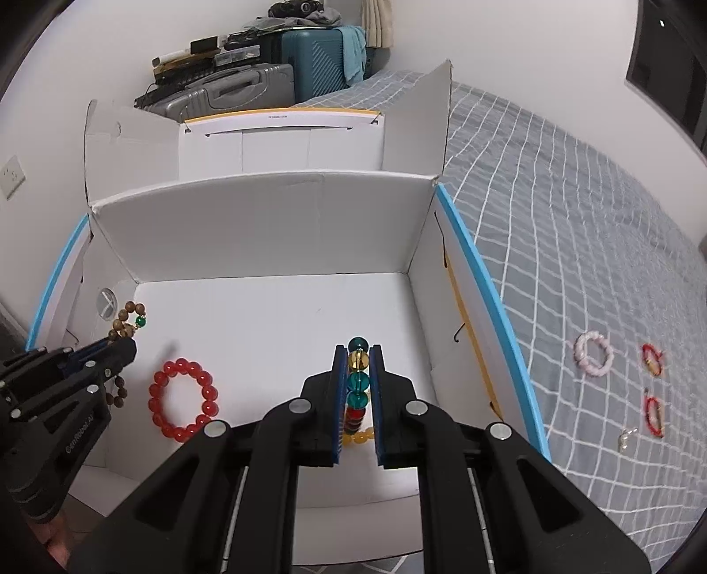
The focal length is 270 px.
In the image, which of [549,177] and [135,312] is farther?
[549,177]

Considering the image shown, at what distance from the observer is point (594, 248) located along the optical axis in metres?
0.403

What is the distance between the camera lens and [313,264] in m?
0.269

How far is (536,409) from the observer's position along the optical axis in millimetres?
104

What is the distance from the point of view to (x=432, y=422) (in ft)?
0.222

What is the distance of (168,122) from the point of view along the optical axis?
0.280 metres

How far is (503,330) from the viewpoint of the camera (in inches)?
5.17

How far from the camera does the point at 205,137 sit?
0.337m

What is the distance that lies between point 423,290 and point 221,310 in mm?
198

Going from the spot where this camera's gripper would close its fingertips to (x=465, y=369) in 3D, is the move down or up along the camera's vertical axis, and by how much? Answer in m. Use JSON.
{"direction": "down", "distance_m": 0.020}

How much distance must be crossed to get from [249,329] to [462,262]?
0.192m

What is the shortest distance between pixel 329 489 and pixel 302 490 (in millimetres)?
21

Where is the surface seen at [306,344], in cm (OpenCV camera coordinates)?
(-4.8, 5.1, 23.6)

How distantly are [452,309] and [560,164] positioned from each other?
78.9 cm

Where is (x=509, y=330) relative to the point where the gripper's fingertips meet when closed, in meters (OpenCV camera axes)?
(0.079, -0.013, 0.001)

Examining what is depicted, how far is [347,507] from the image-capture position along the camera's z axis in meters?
0.157

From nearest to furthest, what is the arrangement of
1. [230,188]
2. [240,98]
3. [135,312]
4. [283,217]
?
[135,312] < [230,188] < [283,217] < [240,98]

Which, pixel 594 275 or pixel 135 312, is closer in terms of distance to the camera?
pixel 135 312

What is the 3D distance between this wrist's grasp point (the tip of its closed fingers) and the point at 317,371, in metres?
0.106

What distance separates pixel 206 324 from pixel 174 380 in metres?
0.065

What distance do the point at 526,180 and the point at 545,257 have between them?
28.8 cm

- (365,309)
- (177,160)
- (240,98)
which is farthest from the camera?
(240,98)

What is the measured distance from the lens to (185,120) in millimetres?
318

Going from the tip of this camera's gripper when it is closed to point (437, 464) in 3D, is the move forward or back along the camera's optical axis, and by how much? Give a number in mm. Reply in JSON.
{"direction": "back", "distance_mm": 77}

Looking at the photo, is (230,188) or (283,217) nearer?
(230,188)

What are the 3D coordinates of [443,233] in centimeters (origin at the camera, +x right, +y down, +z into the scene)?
(6.2, -4.1, 19.7)

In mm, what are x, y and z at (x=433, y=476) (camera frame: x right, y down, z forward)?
(16, 42, 48)
